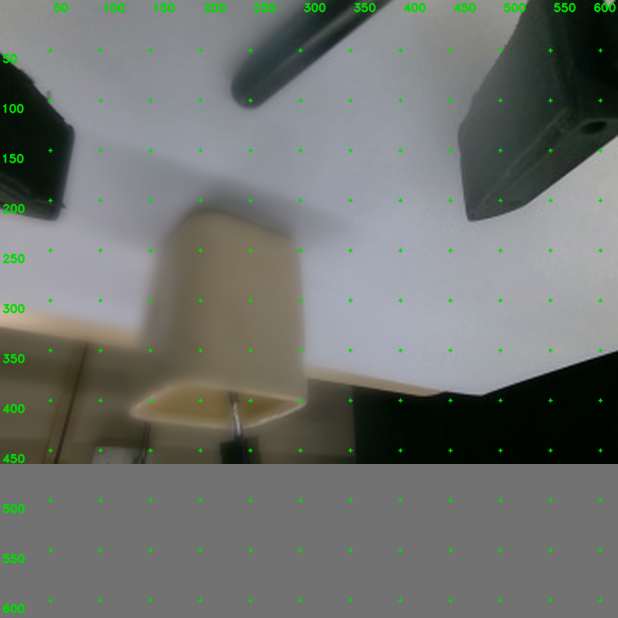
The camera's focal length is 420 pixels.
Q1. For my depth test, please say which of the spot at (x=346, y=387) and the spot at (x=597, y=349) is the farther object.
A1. the spot at (x=346, y=387)

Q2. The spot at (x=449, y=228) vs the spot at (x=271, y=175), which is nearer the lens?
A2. the spot at (x=271, y=175)

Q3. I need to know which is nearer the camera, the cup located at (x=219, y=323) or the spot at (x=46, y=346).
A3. the cup located at (x=219, y=323)

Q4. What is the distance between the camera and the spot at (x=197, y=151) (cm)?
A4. 22.1 cm

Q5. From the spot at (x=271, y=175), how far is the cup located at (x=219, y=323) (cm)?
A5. 8.7 cm

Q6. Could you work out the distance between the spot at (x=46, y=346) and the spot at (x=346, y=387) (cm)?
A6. 113.7 cm

